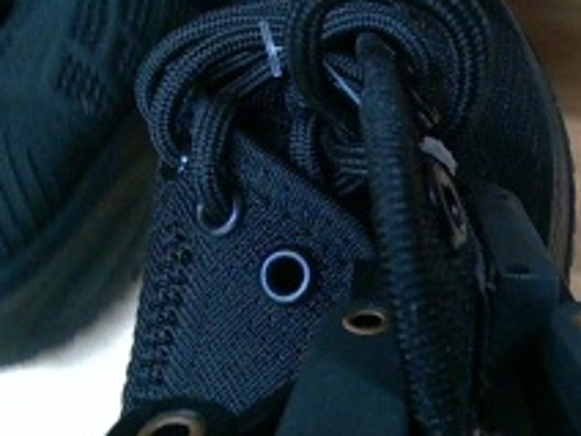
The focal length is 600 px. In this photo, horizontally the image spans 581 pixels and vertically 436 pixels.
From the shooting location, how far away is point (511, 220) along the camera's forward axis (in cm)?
9.1

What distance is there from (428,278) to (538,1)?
0.744ft

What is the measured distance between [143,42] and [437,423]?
18.0 cm

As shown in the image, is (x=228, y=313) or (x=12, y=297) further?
(x=12, y=297)

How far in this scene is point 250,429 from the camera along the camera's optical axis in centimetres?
6.7

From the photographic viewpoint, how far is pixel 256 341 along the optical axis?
4.45 inches

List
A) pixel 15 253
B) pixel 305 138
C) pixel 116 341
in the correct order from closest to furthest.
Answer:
pixel 305 138, pixel 15 253, pixel 116 341

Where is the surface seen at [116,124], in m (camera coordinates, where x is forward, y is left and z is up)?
(0.209, 0.056, 0.031)

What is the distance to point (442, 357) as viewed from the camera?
68 mm

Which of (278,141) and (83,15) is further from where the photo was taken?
(83,15)

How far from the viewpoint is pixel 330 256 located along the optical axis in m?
0.109

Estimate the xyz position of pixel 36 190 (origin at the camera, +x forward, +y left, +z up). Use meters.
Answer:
(0.195, 0.074, 0.008)

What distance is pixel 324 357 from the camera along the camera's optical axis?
0.072m

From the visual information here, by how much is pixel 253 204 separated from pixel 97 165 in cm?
10.5

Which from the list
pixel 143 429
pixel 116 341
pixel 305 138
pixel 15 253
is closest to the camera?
pixel 143 429

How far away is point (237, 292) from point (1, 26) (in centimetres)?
16.2

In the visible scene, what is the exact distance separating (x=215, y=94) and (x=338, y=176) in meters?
0.028

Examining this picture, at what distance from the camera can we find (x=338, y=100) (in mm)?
103

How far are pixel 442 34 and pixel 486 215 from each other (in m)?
0.030

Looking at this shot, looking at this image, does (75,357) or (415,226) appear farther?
(75,357)

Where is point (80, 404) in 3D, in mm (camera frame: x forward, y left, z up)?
(223, 71, -65)

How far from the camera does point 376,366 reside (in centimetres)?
7.0

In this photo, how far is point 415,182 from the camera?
3.06 inches
